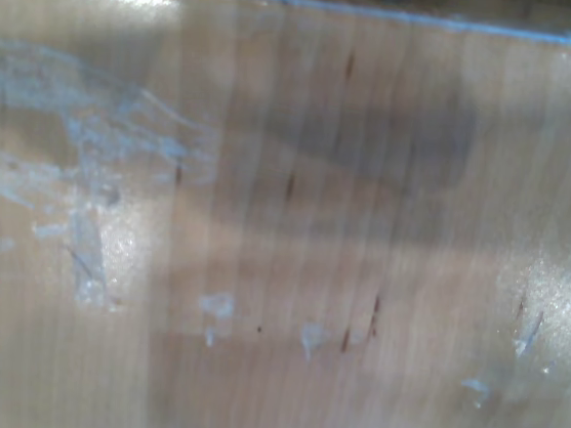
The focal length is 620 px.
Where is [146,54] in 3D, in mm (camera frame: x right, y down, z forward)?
(-23, -27, 107)

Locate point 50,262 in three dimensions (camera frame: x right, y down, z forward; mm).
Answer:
(-46, 9, 124)

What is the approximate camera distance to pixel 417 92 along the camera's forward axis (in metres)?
0.108

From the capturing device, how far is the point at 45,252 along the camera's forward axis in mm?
123

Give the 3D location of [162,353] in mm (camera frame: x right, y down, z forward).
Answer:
(-26, 29, 132)

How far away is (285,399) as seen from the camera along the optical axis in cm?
13.5

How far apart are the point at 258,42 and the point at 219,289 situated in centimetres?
4.9

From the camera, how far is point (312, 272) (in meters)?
0.123

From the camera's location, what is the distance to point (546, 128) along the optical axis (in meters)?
0.109

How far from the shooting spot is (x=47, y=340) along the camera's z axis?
131 mm

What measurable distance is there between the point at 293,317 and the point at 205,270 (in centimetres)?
2.0

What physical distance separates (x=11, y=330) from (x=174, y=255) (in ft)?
0.127

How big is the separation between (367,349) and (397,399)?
0.048 feet

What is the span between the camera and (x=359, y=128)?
0.363 feet

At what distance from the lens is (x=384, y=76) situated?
4.20 inches

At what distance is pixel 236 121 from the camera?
111 mm

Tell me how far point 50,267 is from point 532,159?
0.306 feet

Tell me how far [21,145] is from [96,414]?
6.2cm
